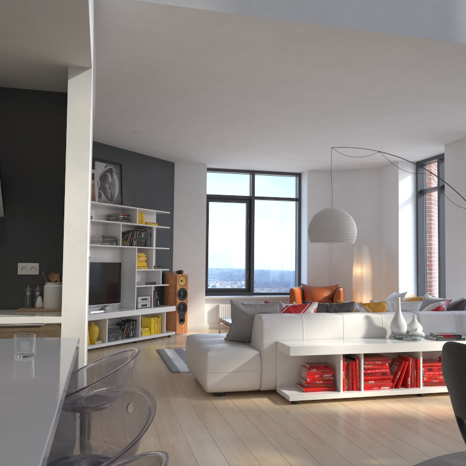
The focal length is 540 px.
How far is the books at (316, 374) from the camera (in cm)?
494.1
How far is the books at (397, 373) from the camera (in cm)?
505.4
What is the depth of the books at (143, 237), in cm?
872.6
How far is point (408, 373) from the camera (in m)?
5.08
